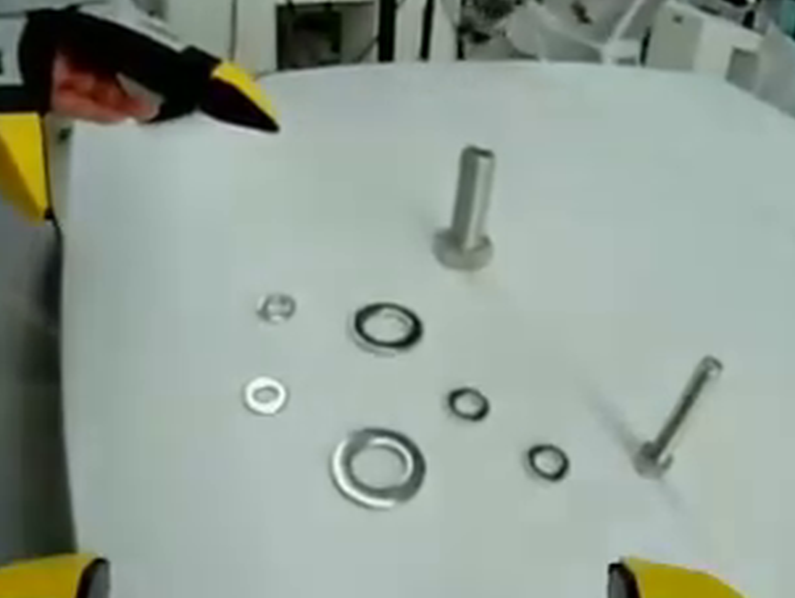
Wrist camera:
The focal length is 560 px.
1. how wide the washer at x=369, y=441 is? Round it.
4 cm
2. i need the depth for the washer at x=369, y=441
Round it.
22 cm
